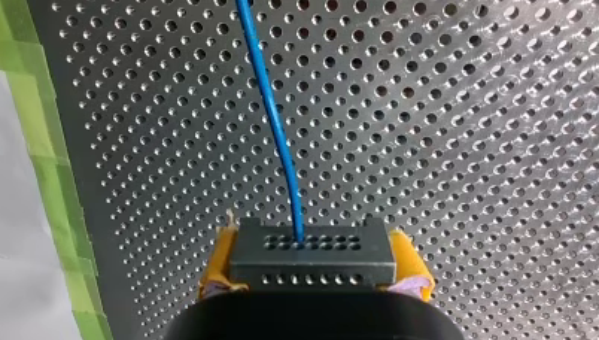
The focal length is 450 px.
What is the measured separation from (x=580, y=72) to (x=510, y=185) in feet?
0.33

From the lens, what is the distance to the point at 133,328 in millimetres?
548

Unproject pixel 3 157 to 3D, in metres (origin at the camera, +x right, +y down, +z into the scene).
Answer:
(-0.286, -0.012, 0.439)

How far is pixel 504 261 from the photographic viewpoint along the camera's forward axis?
1.339 feet

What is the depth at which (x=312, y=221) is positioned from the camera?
0.42 metres

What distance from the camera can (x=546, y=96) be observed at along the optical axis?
325 millimetres

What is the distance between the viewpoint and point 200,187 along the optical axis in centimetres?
41.7

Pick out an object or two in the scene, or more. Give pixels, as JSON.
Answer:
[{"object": "blue cable", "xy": [276, 115]}, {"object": "dark grey connector", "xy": [312, 261]}]

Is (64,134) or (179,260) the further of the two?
(179,260)

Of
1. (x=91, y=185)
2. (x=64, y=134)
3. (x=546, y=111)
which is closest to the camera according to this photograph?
(x=546, y=111)

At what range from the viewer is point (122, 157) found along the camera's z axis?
1.355 feet

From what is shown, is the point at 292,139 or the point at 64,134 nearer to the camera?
the point at 292,139

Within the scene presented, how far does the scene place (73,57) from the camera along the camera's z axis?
0.37 metres

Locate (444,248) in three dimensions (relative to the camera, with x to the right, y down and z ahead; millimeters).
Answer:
(134, 72, 412)

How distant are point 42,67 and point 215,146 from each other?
0.504 feet

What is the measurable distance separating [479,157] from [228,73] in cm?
21.0

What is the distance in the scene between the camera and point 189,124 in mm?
386
